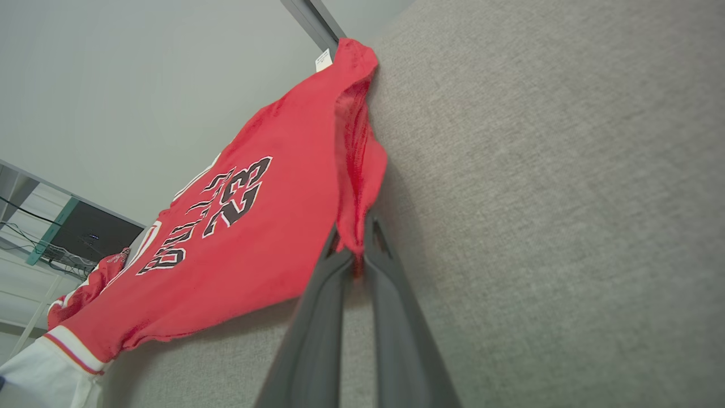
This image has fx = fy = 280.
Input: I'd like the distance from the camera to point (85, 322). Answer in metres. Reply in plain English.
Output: Along the camera's viewing axis, point (85, 322) is 0.220 m out.
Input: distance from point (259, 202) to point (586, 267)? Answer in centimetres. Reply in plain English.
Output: The direct distance between point (259, 202) and point (586, 267) works out to 21.1 cm.
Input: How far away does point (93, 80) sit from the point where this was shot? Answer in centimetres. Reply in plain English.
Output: The z-distance from the camera to point (93, 80) is 64.0 cm.
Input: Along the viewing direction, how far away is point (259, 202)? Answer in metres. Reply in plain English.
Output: Point (259, 202) is at a depth of 0.228 m.
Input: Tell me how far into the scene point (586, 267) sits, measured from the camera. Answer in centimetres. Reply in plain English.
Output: From the lens, point (586, 267) is about 9.6 cm away.
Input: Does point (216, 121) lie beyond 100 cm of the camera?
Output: No.
